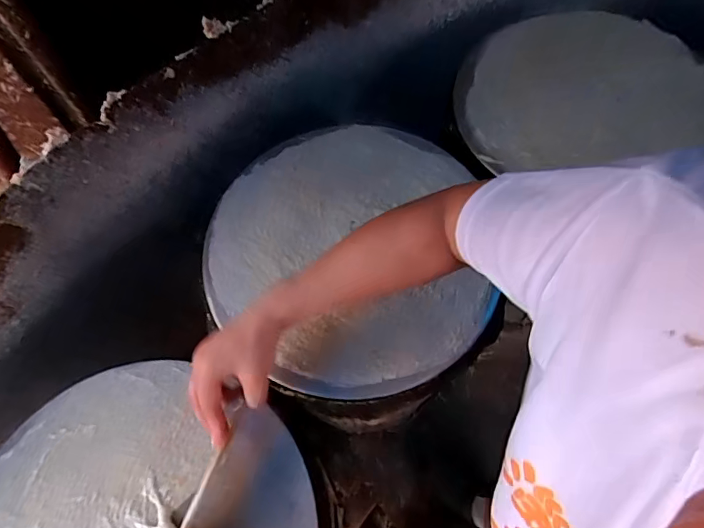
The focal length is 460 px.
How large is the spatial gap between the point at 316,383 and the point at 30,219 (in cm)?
39.2

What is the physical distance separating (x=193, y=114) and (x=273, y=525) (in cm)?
52.8

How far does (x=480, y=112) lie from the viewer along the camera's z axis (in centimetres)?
67.1

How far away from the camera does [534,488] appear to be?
29.3cm

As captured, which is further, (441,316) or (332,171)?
(332,171)

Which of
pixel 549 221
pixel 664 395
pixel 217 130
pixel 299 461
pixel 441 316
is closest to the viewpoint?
pixel 664 395

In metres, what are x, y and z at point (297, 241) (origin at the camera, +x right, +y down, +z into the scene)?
(-0.070, -0.029, 0.587)

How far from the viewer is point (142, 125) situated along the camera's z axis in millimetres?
597

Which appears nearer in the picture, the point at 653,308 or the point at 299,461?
the point at 653,308

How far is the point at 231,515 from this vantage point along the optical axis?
46.7 centimetres

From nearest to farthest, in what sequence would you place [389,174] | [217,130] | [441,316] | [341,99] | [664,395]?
[664,395], [441,316], [389,174], [217,130], [341,99]

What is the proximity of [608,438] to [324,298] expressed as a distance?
25.6cm

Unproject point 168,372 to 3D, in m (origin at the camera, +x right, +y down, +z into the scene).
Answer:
(-0.214, 0.127, 0.539)

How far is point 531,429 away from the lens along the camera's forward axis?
0.292 m

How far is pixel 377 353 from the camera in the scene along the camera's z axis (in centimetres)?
52.9

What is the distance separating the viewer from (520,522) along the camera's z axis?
30.8cm

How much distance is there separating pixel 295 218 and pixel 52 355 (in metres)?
0.467

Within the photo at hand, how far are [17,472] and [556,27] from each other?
3.117ft

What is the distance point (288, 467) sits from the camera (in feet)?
1.590

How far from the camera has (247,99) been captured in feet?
2.319

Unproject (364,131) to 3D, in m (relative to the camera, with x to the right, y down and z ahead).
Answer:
(0.018, -0.188, 0.658)

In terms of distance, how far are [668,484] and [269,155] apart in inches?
22.64

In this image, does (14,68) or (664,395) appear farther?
(14,68)
